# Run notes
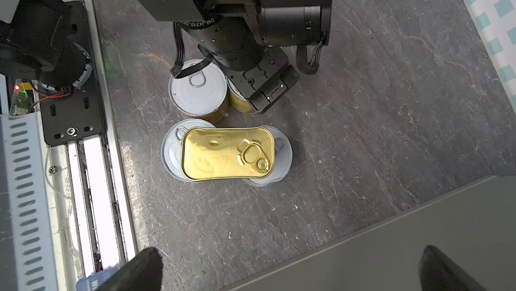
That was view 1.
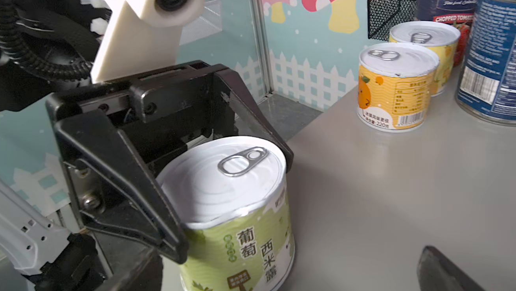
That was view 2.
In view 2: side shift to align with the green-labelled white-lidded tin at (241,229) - Left by 2.1 cm.
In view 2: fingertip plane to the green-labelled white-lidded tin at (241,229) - 2.6 cm.
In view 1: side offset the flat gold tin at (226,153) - Left by 6.7 cm.
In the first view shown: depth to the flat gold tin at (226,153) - 29.3 cm.
